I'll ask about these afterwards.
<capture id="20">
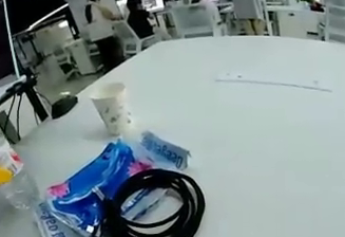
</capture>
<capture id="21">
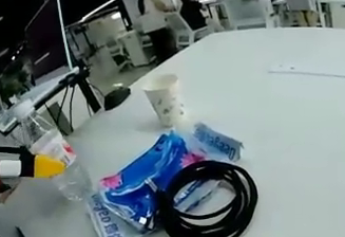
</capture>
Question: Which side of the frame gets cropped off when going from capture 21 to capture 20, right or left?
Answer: Left

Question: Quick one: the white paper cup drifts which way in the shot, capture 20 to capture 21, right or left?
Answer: Right

